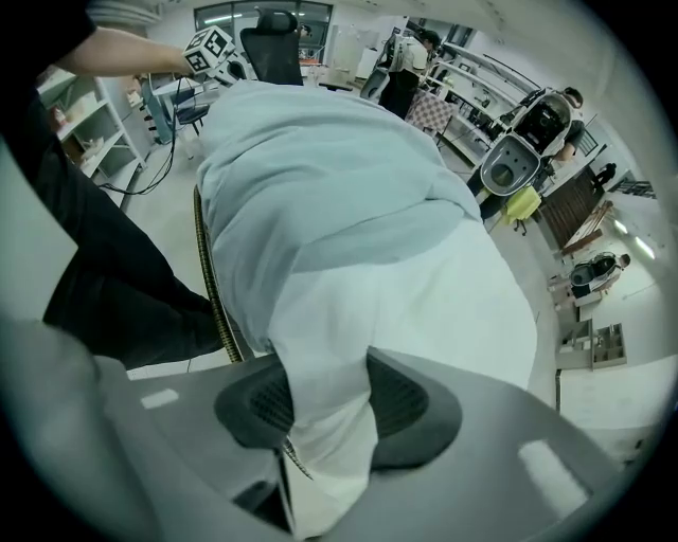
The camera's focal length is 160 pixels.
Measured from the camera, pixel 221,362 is 72 cm away.
